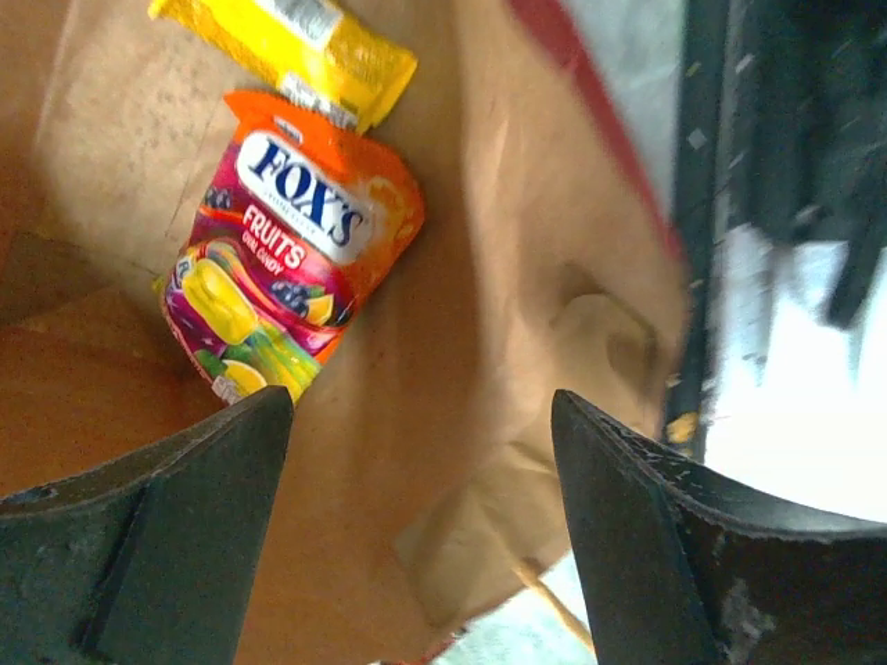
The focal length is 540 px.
Input: If the image is split into two equal columns numbered 0 and 1 from the left, which holds the yellow packet seen at (298, 40), column 1 or column 0? Format: JSON
Output: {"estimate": "column 0"}
Input: If you crop this photo a little at a time from the bottom edge, which of the orange fruit-candy packet seen at (283, 263) or the yellow packet seen at (298, 40) gets cut off first? Format: JSON
Output: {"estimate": "the orange fruit-candy packet"}
